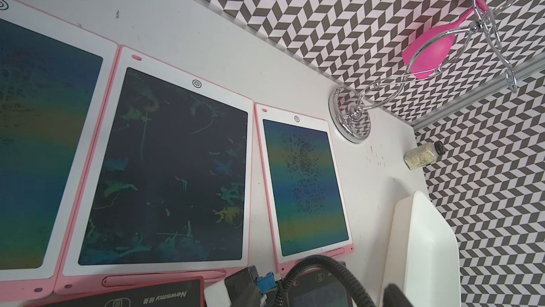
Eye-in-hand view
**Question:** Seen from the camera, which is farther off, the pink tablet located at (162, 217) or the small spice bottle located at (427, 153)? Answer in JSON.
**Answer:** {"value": "small spice bottle"}

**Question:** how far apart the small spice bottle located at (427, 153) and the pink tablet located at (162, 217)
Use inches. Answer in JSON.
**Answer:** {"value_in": 28.1}

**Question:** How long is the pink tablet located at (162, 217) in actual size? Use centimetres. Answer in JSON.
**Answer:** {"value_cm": 28.5}

